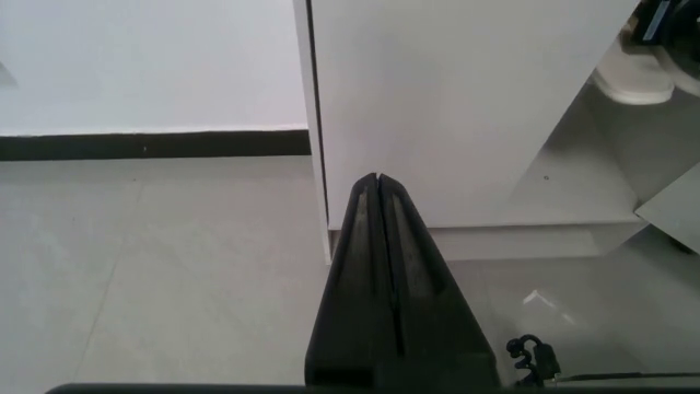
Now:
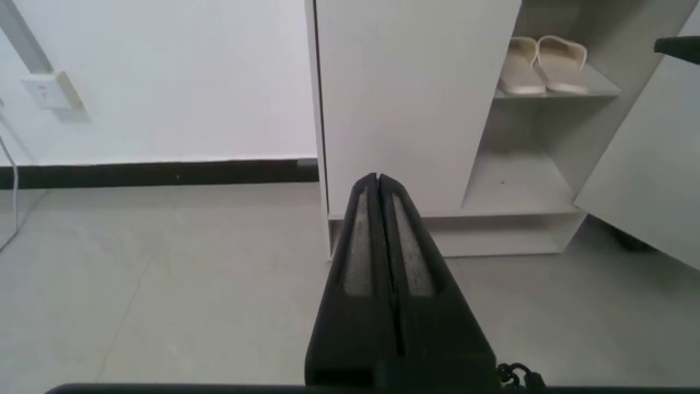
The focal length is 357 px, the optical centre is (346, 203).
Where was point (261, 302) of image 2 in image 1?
[248, 318]
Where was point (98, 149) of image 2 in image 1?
[39, 117]
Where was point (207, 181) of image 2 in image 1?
[181, 154]
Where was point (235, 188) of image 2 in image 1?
[215, 165]
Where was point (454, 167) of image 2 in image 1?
[497, 179]
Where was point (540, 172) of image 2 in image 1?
[597, 165]
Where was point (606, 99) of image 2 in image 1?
out of view
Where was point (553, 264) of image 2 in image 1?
[593, 271]
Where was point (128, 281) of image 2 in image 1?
[90, 289]
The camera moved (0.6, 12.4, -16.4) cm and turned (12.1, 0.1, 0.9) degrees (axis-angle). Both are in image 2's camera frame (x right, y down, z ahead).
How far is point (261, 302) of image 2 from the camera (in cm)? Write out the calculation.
Same point in image 1: (248, 318)
Lens distortion: small
With the camera's turn undone = (248, 318) rotated by (-12.1, -0.1, -0.9) degrees = (240, 411)
Parallax in y = 411 - 302 = 109 px
Pixels from centre = 411 - 203 = 208 px
Depth = (focal length · move down - pixels from centre · move ahead) / parallax = (357 · 12.4 - 208 · (-16.4)) / 109 = (4426.8 - (-3411.2)) / 109 = 7838 / 109 = 71.9 cm
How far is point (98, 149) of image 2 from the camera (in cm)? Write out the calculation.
Same point in image 1: (39, 117)
Lens distortion: small
With the camera's turn undone = (39, 117) rotated by (-12.1, -0.1, -0.9) degrees = (45, 199)
Parallax in x = 45 - 98 = -53 px
Pixels from centre = 45 - 346 = -301 px
Depth = (focal length · move right - pixels from centre · move ahead) / parallax = (357 · 0.6 - (-301) · (-16.4)) / (-53) = (214.2 - 4936.4) / (-53) = -4722.2 / (-53) = 89.1 cm
